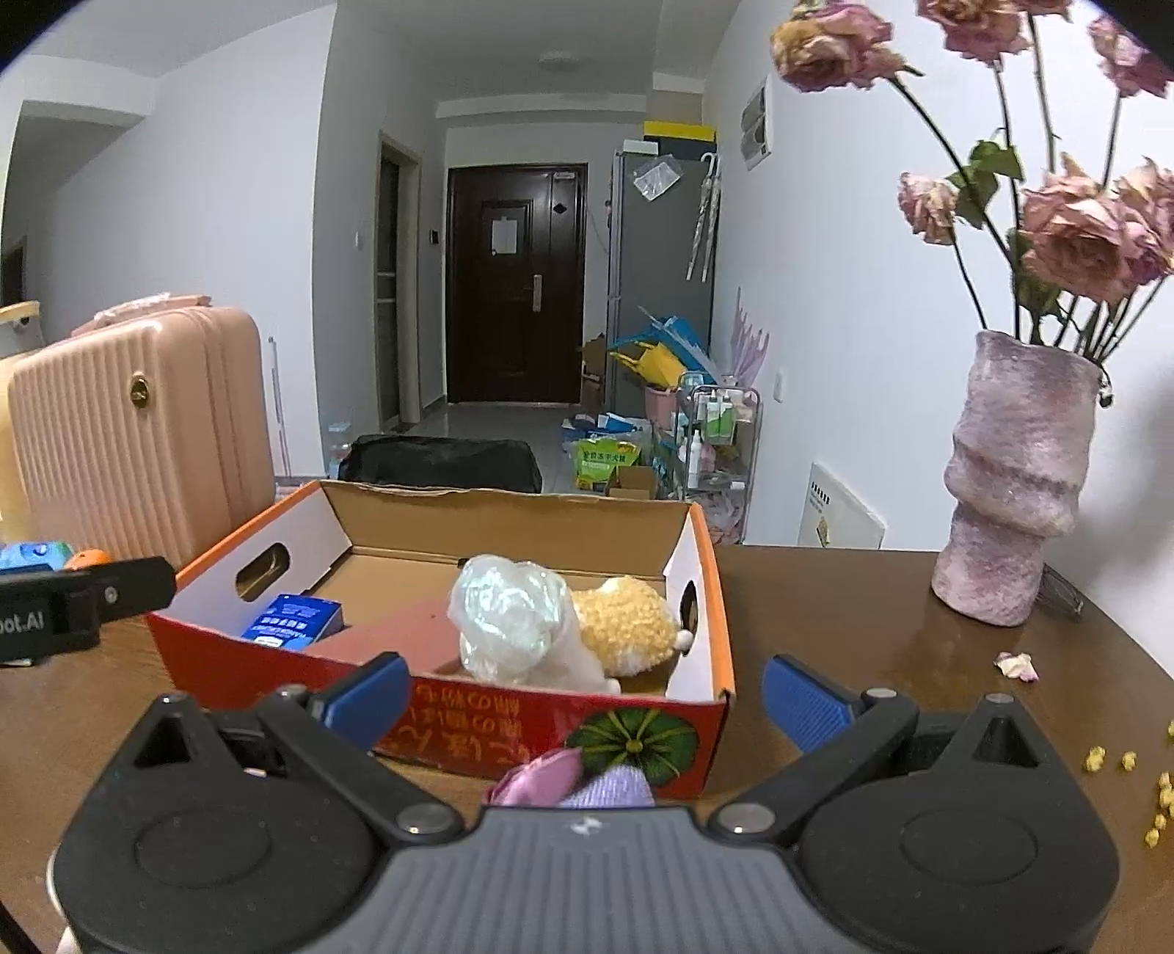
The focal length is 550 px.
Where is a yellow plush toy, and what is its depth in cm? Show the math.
Location: (624, 624)
Opposite edges: (618, 576), (652, 669)
Size in the image = √((652 − 618)² + (669 − 576)²) = 99 px
True size ≈ 5.8 cm
Distance = focal length × true size / size in the image = 550 × 5.8 / 99 = 32.2 cm
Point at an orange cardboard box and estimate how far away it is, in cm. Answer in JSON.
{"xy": [705, 588], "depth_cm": 30.4}
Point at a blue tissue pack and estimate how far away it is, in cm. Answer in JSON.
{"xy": [294, 621], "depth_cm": 31.5}
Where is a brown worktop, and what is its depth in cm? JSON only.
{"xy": [844, 610], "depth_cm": 40.5}
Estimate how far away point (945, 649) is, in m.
0.349
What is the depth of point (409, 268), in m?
3.465
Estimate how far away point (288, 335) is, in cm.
228.9
